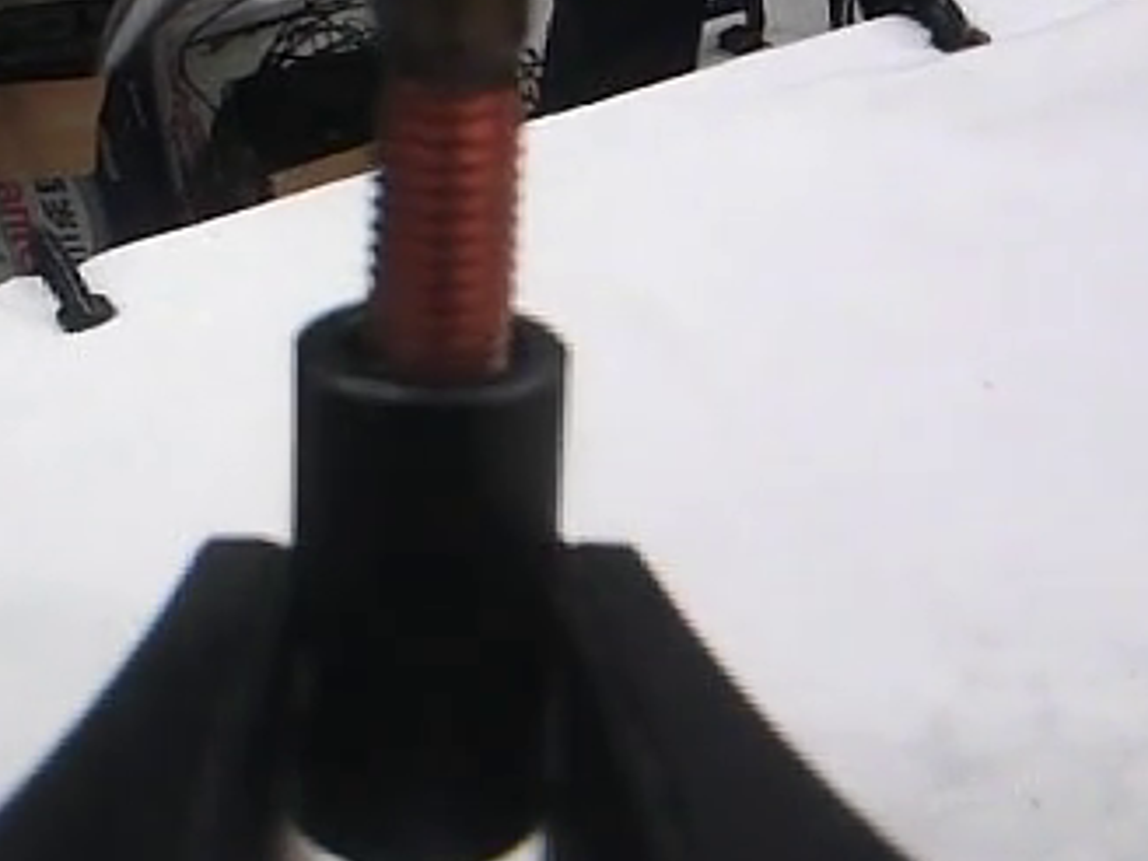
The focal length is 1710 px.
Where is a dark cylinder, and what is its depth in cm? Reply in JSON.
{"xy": [428, 484], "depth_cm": 10.5}
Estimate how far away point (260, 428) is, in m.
0.61
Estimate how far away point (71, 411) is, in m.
0.64
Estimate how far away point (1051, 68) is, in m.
0.73
